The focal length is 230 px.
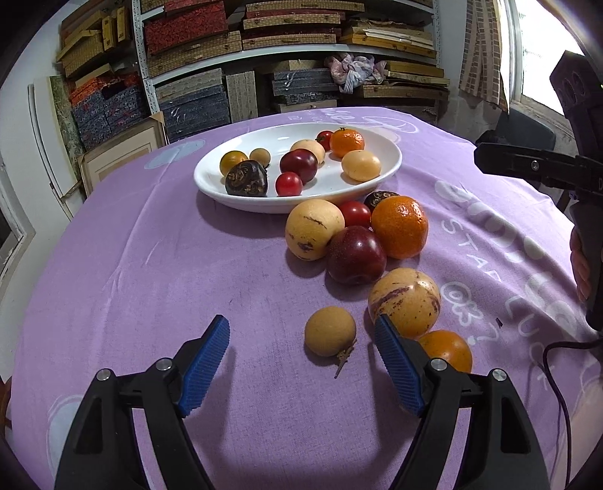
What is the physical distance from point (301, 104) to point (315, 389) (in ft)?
4.63

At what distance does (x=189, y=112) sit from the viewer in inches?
40.25

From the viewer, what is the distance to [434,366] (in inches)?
2.62

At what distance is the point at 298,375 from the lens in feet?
0.40

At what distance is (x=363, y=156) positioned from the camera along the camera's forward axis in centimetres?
22.9

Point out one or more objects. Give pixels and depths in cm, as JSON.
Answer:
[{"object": "small tan fruit", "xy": [330, 330], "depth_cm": 12.0}, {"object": "speckled yellow fruit", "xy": [404, 302], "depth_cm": 11.2}, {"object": "purple cloth", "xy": [151, 264], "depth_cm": 19.8}, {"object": "orange fruit", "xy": [447, 348], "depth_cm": 9.1}, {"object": "stem", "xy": [345, 357], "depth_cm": 12.5}]

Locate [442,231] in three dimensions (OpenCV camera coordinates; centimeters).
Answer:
(13.6, -2.5, 19.6)

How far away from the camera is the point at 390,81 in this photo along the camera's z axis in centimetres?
104.7

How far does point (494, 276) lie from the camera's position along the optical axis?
0.503ft

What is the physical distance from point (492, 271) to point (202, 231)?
0.936 ft

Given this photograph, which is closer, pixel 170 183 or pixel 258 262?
pixel 258 262

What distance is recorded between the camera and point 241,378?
12.2 centimetres

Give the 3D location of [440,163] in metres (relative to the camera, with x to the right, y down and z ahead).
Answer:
(0.225, -0.153, 0.308)

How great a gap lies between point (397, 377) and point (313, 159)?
0.713ft

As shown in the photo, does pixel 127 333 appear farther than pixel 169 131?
No

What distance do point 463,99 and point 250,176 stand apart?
1.78m

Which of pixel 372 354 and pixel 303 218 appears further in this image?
pixel 303 218

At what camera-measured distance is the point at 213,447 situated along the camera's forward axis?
91 millimetres
